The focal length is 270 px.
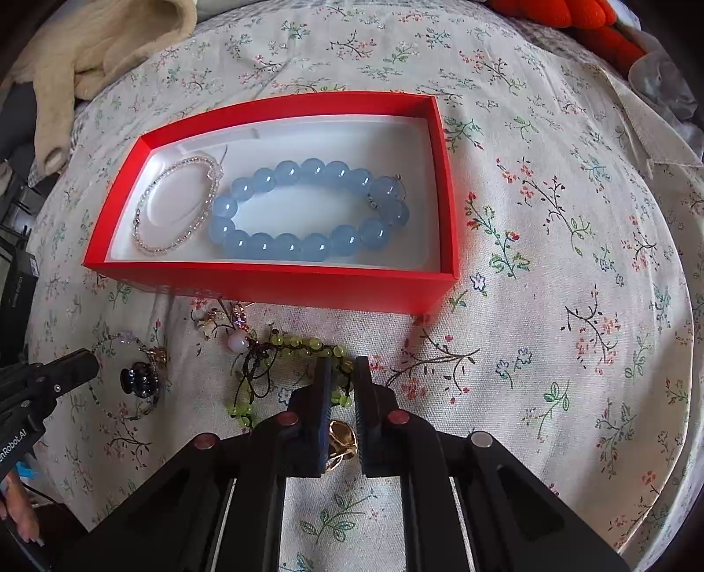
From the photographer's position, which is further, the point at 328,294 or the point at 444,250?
the point at 328,294

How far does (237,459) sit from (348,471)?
0.068 m

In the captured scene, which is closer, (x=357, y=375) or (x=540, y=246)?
(x=357, y=375)

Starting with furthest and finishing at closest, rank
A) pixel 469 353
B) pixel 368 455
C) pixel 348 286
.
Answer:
pixel 469 353 → pixel 348 286 → pixel 368 455

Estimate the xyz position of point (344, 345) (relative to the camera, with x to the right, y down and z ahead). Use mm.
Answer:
(0, 23, 130)

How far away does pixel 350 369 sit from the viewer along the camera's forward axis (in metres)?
0.126

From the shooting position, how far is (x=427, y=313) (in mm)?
127

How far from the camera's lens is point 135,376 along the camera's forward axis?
132 millimetres

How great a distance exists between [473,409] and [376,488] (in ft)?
0.198

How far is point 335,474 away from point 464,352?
8.6cm

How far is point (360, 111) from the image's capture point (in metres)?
0.111

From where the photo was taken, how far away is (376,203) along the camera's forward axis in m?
0.102

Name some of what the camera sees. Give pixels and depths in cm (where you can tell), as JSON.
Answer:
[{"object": "pink-bead charm", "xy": [237, 341], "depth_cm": 13.4}, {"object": "clear bead bracelet", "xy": [149, 244]}, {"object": "beige knit garment", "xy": [88, 57]}, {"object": "green bead bracelet", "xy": [299, 343]}, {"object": "blue bead bracelet", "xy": [286, 244]}, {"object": "gold ring", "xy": [341, 438]}]

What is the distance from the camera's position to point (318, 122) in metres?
0.115

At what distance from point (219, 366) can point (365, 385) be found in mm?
81

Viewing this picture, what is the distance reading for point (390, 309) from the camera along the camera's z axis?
0.125 meters

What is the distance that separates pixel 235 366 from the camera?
130 millimetres

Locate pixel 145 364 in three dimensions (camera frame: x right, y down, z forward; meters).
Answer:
(-0.133, 0.045, 0.141)
